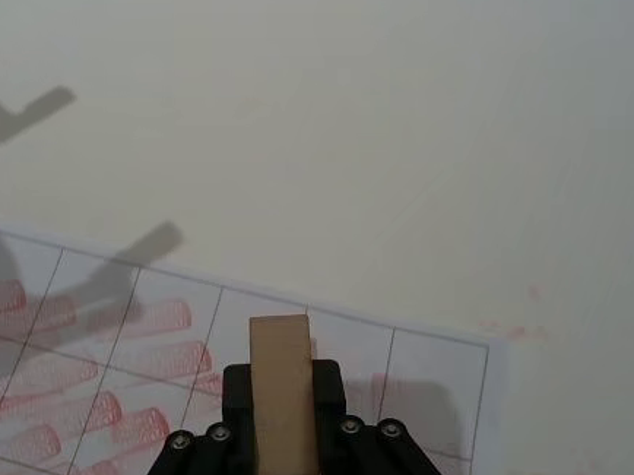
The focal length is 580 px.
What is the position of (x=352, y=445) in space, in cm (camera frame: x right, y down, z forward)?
(0.9, 5.2, 14.4)

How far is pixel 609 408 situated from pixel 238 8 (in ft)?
0.737

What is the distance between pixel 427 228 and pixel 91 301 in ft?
0.447

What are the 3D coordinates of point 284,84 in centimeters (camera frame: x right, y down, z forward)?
(-1.5, -6.7, 25.1)

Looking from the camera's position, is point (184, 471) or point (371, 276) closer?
point (184, 471)

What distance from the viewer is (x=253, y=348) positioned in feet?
0.545

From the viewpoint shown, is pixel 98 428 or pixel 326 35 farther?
pixel 326 35

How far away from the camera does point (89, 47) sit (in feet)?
0.841

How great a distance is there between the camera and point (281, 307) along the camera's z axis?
0.730 feet

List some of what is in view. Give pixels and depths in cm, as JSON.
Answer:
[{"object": "counter", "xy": [384, 101], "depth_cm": 25.1}, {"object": "gridded paper", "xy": [431, 377], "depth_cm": 21.6}]

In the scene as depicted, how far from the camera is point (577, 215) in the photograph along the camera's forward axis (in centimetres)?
23.9

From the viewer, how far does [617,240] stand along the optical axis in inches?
9.33

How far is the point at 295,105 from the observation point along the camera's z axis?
24.9 cm

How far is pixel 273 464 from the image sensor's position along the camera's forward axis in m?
0.152

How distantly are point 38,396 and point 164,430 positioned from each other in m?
0.050

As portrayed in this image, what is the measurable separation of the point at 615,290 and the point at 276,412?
14.8cm

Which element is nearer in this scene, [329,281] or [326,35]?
[329,281]

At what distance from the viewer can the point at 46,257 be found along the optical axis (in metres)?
0.225
